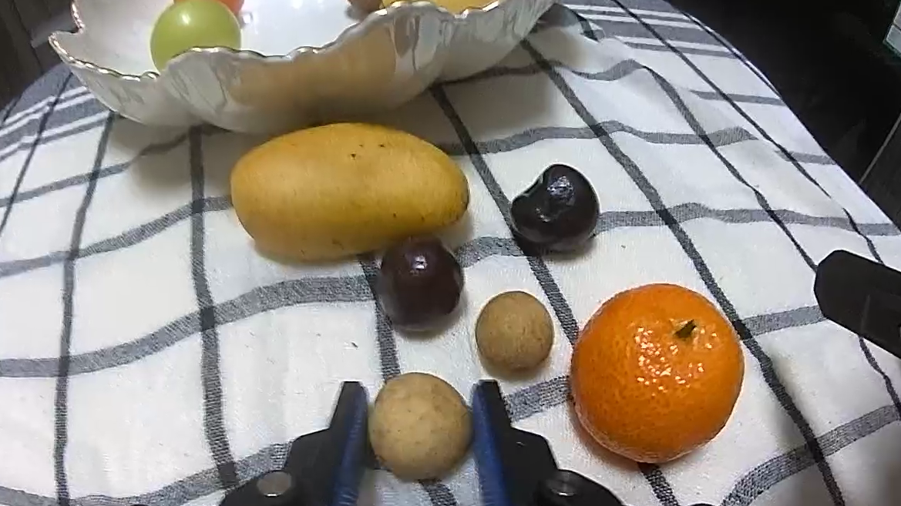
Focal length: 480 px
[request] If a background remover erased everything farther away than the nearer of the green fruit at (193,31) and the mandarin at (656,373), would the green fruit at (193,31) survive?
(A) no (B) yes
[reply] A
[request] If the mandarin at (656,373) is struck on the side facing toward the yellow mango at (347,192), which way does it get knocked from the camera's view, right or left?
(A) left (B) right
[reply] B
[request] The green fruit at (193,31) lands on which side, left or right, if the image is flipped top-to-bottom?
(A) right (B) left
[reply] B
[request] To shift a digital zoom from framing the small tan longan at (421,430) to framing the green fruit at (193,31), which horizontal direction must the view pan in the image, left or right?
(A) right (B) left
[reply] B
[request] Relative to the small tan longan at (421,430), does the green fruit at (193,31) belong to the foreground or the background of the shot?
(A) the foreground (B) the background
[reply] B
